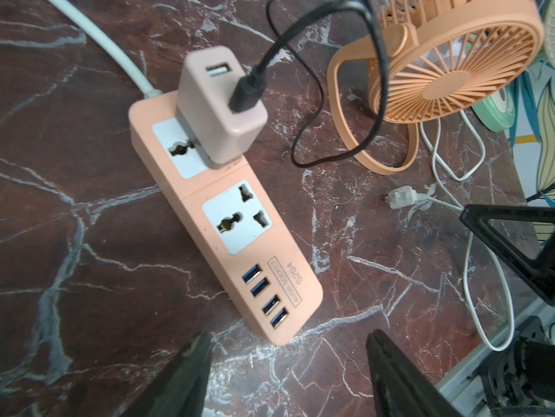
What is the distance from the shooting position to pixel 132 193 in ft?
0.494

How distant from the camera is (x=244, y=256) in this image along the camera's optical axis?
5.64 inches

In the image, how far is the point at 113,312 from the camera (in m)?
0.135

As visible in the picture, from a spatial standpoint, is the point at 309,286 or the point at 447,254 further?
the point at 447,254

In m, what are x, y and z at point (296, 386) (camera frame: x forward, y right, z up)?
(0.173, 0.014, -0.123)

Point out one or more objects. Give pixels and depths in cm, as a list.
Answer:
- pinkish adapter [221,108]: 10.6 cm

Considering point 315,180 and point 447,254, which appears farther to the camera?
point 447,254

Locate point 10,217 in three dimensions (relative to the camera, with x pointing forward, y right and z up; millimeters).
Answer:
(125, -135, -4)

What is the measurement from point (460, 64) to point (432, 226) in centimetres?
17.5

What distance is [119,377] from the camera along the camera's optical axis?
131 millimetres

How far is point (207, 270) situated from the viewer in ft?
0.529

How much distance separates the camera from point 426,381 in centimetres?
6.6

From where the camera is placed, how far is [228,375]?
0.506 ft

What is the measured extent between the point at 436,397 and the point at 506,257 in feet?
0.606

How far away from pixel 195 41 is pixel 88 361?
0.702 feet

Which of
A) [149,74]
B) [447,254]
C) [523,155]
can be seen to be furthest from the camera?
[523,155]

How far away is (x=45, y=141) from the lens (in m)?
0.137

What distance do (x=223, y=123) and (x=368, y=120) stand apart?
223 millimetres
